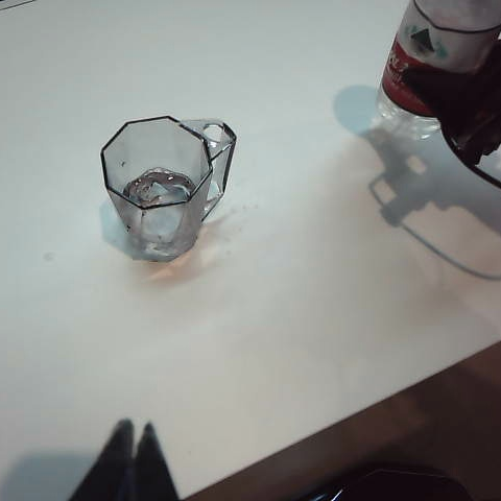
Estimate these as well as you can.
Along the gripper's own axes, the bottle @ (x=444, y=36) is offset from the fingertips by 19 cm right, 5 cm up and 31 cm forward.
